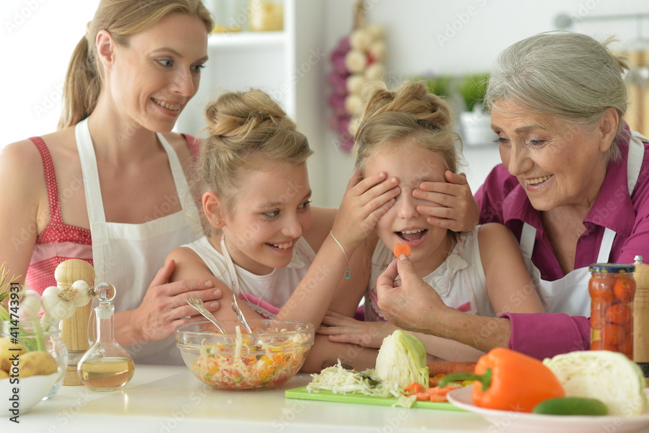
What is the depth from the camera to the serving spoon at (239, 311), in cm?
135.9
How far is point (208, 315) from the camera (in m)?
1.34
